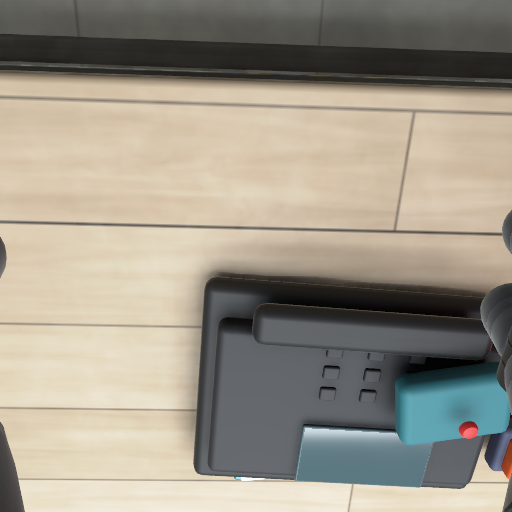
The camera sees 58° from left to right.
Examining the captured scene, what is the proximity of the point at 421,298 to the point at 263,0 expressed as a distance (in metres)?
0.893

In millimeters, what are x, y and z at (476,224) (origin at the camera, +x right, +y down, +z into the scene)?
(265, -38, 559)

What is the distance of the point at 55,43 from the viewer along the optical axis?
72.3 cm

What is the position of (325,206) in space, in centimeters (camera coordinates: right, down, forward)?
(8.2, -5.8, 54.6)

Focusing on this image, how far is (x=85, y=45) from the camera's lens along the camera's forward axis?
0.725 m

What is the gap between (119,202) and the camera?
0.539m

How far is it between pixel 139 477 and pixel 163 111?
0.550m

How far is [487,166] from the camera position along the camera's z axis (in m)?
0.530

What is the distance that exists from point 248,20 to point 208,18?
9.8 cm

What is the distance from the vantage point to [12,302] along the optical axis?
58.9cm

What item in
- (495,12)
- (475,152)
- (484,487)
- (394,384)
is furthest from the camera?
(495,12)

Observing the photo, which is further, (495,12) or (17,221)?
(495,12)

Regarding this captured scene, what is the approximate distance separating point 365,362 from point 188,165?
310 millimetres

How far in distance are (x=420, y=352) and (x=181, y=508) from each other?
0.479 meters

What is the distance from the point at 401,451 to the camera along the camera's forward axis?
0.591m

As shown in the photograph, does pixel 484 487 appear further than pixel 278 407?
Yes

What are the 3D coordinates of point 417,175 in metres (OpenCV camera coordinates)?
(0.185, -0.092, 0.533)

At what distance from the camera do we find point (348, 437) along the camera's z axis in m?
0.581

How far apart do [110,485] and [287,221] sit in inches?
20.00

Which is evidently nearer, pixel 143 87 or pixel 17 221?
pixel 143 87

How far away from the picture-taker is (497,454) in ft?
2.148

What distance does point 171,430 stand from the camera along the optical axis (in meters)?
0.680

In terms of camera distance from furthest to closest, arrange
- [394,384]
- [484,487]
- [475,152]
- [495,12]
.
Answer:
[495,12]
[484,487]
[394,384]
[475,152]
